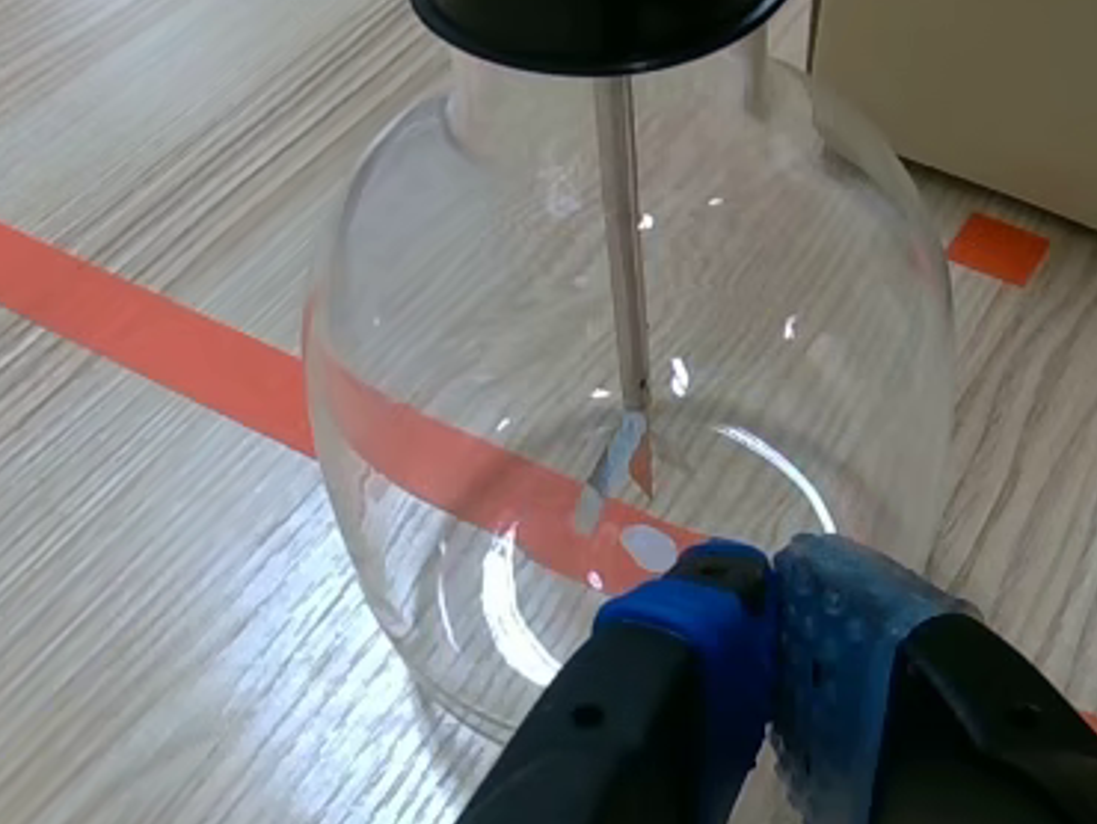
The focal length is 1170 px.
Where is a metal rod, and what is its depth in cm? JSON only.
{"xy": [615, 90], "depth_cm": 11.4}
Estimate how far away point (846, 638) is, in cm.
10.7
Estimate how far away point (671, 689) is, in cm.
9.5
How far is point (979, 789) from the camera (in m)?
0.09
